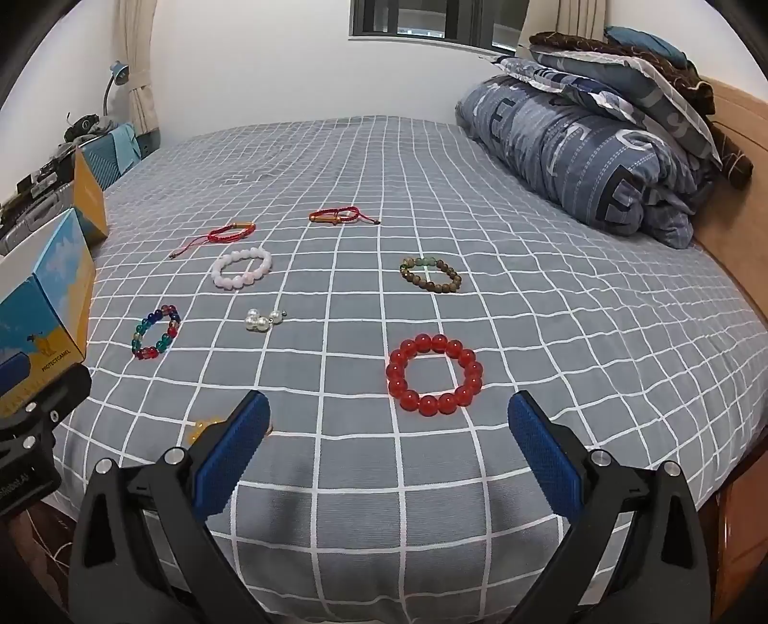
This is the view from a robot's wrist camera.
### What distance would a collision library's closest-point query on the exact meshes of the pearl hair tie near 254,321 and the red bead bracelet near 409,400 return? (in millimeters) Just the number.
98

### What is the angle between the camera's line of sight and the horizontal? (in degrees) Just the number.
41

